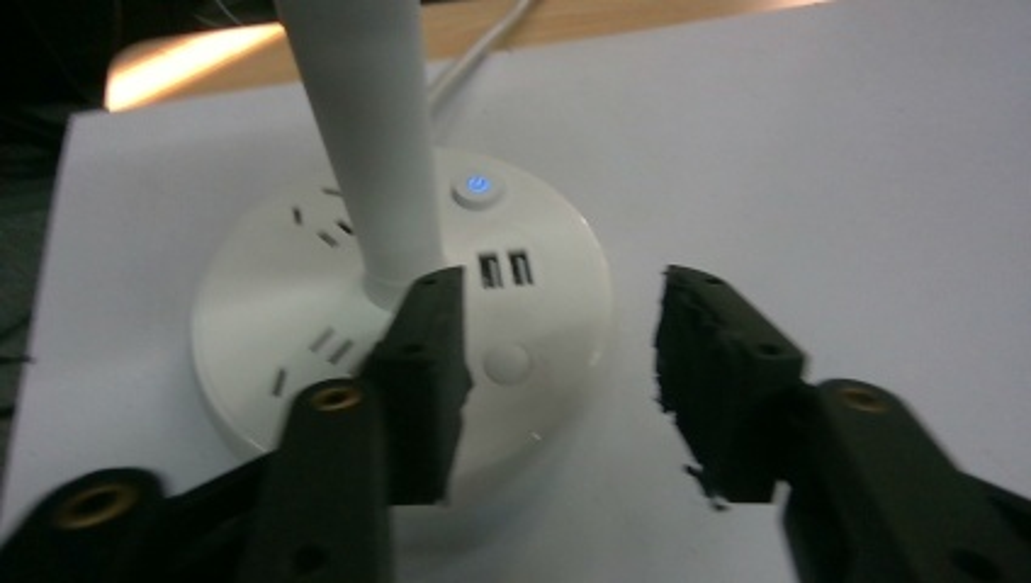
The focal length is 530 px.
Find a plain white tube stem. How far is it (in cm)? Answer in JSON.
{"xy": [356, 37], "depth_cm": 8.2}
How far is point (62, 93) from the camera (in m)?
1.356
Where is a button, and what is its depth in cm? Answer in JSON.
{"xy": [477, 188], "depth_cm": 16.9}
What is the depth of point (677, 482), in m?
0.149
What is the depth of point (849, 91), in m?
0.265
